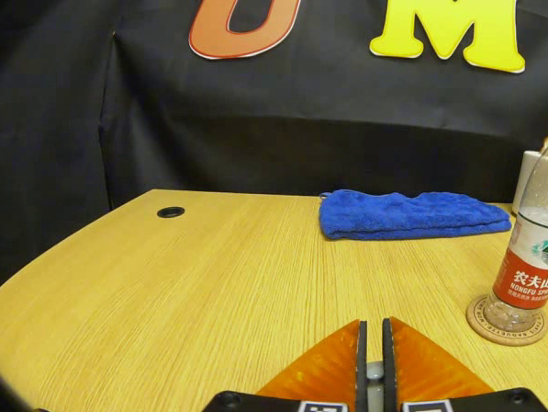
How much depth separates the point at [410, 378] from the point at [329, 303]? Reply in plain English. Close to 19.1 centimeters.
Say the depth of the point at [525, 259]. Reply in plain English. That's 15.9 centimeters.
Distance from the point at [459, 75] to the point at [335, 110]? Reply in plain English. My estimate is 27.4 centimeters.
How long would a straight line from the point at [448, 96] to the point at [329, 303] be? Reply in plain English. Somewhere around 50.6 centimeters.
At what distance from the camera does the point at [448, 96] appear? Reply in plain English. 47.4 centimeters, roughly.
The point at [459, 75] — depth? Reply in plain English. 45.4 centimeters.
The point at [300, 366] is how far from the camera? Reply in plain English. It's 10.1 centimeters away.
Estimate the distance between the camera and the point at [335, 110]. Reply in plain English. Estimated at 54.3 centimeters.
